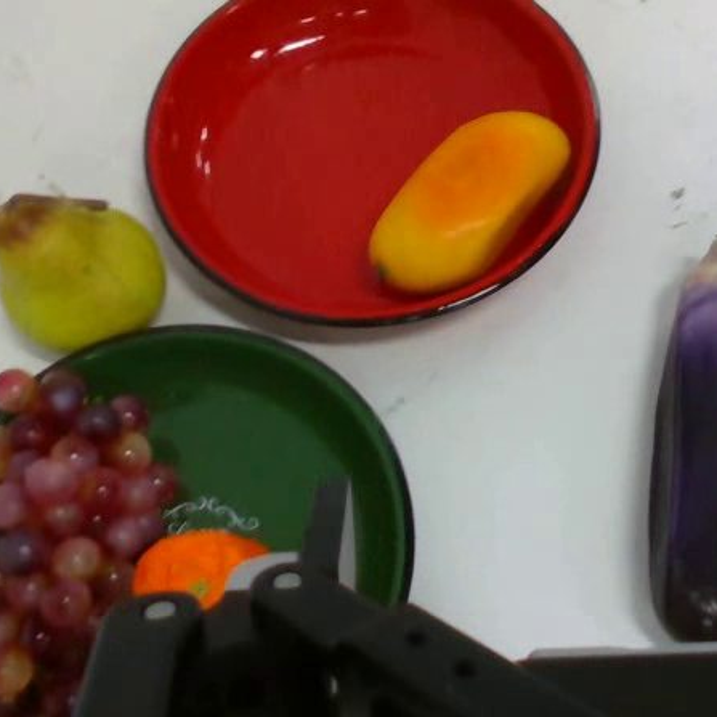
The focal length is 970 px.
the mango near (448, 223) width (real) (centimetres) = 5.7
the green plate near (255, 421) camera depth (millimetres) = 472
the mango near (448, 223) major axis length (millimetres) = 115
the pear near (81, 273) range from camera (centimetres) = 44.5
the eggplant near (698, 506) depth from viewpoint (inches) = 16.4
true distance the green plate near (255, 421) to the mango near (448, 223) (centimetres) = 13.4
